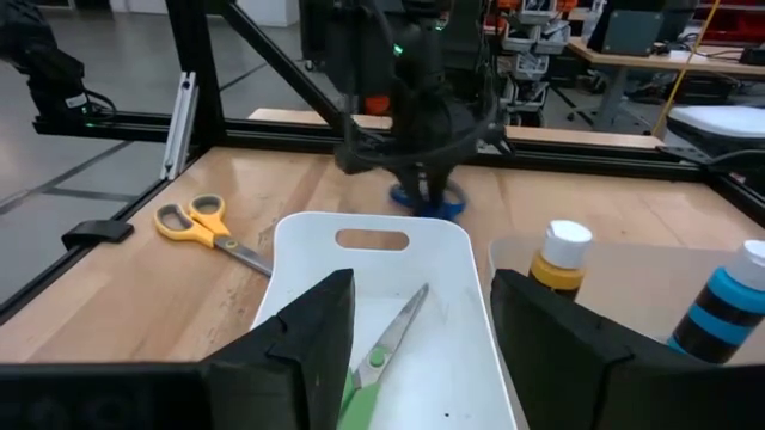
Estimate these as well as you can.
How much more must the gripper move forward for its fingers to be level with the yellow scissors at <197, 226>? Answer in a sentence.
Only counting the approach direction, the yellow scissors at <197, 226> is forward of the fingertip plane by 266 mm.
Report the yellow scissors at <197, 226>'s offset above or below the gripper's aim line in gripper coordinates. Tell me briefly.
Shift 90 mm down.
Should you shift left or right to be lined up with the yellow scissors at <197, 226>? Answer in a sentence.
The lateral correction needed for the yellow scissors at <197, 226> is to the left.
